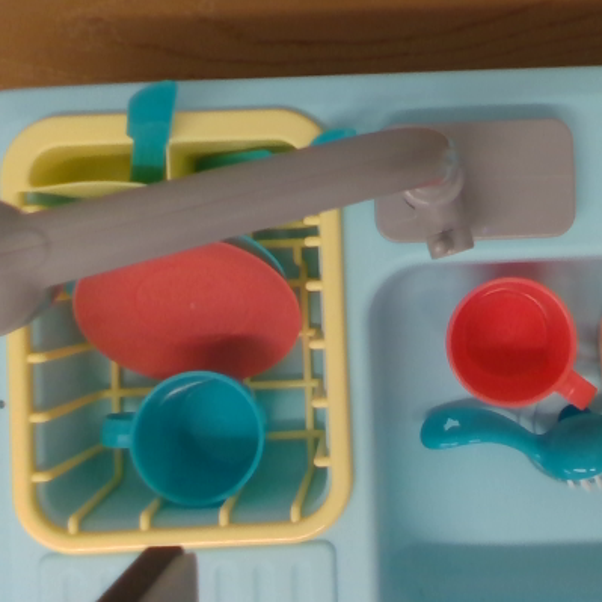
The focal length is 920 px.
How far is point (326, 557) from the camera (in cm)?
39.8
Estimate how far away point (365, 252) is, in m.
0.394
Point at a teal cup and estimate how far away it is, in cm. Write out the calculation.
Location: (192, 436)
Edges: (147, 482), (238, 382)
Size in the image = √((238 - 147)² + (482 - 382)²) = 135 px
Actual size ≈ 6.0 cm
Depth = focal length · actual size / size in the image = 920 · 6.0 / 135 = 40.9 cm
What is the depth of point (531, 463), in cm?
45.6
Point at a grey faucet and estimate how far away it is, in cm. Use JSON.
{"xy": [5, 255], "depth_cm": 20.1}
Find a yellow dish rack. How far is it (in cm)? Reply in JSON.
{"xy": [82, 500], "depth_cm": 41.1}
